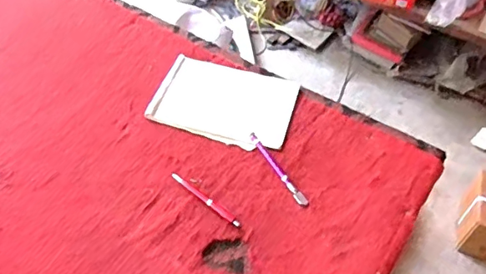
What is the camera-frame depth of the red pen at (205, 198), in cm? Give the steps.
Opposite edges: (172, 173), (240, 226)
Actual size parallel to the image plane ≈ 14.0 cm
Size in the image = √((240 − 172)² + (226 − 173)²) = 86 px
Focal length ≈ 480 px
Depth = focal length × actual size ÷ size in the image = 480 × 14.0 ÷ 86 = 78.1 cm
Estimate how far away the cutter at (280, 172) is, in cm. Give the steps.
Opposite edges: (250, 135), (306, 206)
Actual size parallel to the image plane ≈ 15.3 cm
Size in the image = √((306 − 250)² + (206 − 135)²) = 90 px
Depth = focal length × actual size ÷ size in the image = 480 × 15.3 ÷ 90 = 81.6 cm
